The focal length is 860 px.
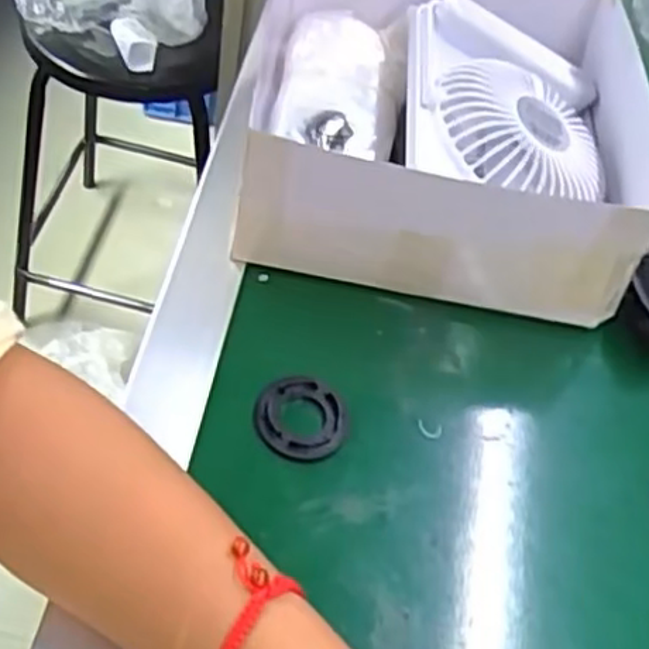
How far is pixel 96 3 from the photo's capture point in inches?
39.90

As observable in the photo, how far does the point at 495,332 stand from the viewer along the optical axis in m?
0.468

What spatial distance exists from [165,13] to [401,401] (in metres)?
0.754

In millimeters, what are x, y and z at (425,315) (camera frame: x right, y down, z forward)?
(54, -5, 470)

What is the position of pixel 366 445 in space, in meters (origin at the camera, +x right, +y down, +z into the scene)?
(0.019, 0.057, 0.414)

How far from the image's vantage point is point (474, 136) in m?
0.443

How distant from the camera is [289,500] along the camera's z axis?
1.278 feet

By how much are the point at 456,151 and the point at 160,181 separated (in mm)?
1202

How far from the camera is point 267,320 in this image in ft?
1.463

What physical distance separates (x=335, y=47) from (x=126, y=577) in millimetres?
348

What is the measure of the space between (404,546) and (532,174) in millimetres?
198

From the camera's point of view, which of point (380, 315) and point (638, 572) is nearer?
point (638, 572)

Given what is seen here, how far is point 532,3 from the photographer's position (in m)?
0.554

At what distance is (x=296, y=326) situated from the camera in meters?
0.448

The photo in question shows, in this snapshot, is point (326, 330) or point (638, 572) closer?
point (638, 572)

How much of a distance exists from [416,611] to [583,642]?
7.1cm

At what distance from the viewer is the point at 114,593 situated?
0.300m

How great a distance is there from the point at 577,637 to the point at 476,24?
12.93 inches

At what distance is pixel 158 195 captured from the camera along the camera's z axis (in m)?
1.586

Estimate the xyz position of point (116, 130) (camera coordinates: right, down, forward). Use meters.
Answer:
(-0.367, -0.342, 1.490)

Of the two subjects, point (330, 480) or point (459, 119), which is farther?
point (459, 119)
